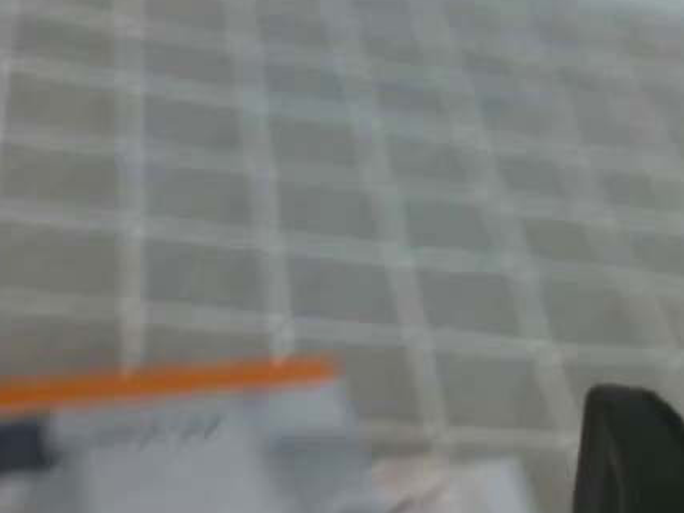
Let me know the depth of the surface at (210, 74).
416 mm.
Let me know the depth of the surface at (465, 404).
328 mm.
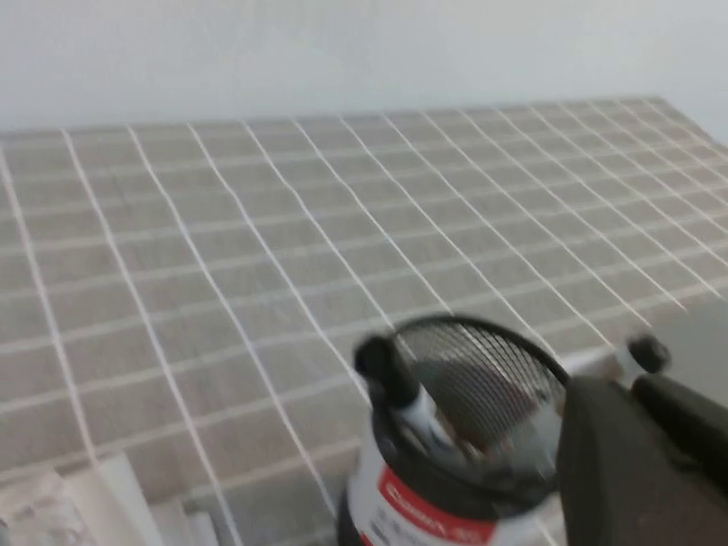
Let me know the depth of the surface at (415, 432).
253 mm.
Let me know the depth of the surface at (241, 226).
494 mm.
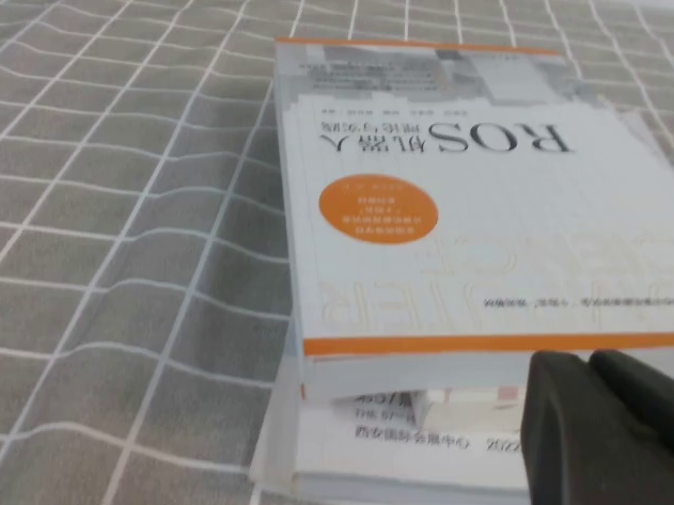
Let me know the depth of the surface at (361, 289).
238 mm.
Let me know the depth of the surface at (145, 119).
434 mm.
